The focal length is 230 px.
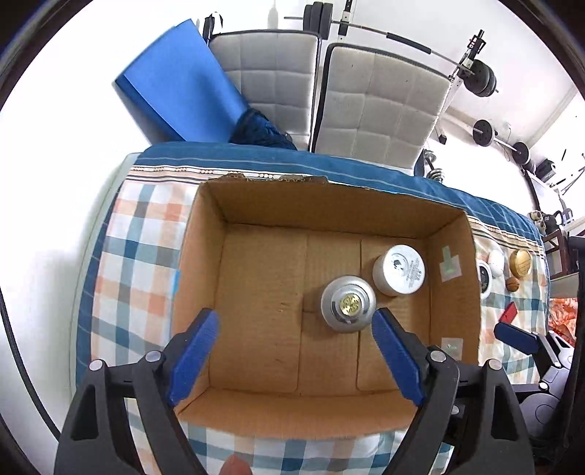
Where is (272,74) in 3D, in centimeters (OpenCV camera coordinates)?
(-6.9, -55.1, 55.7)

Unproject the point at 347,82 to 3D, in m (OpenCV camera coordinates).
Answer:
(0.150, -0.455, 0.483)

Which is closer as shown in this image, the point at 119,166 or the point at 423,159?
the point at 119,166

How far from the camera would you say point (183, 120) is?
469 millimetres

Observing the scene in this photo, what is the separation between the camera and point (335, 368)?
0.873 ft

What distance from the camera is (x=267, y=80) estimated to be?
0.582m

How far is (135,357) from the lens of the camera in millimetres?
244

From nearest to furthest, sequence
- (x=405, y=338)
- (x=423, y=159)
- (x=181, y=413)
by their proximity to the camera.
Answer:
(x=405, y=338) < (x=181, y=413) < (x=423, y=159)

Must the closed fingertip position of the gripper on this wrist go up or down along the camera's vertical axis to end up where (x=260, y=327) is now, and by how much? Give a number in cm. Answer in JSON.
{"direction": "down", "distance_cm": 7.9}

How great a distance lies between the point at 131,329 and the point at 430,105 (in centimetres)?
89.6

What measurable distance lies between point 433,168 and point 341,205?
1318 millimetres

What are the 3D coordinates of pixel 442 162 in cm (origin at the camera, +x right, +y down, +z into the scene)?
(107.5, -58.9, 124.4)

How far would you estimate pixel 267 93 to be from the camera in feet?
2.061

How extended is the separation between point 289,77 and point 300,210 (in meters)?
0.573

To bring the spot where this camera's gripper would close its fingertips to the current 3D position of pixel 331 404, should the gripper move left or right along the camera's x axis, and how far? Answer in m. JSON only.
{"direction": "right", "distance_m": 0.048}

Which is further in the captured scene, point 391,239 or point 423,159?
point 423,159

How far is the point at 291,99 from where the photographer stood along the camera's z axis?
2.108 feet

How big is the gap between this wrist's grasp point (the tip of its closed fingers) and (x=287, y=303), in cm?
17.1

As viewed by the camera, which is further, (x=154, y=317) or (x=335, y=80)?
(x=335, y=80)

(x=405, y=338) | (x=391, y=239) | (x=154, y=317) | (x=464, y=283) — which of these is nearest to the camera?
(x=405, y=338)

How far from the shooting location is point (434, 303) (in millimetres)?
281

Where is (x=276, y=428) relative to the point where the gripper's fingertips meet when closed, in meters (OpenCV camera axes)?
(-0.017, 0.152, 0.035)

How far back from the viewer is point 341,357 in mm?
271

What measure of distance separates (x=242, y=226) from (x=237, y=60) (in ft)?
1.988

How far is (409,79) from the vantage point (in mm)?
424

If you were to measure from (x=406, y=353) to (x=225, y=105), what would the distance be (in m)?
0.763

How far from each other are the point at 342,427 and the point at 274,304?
0.606ft
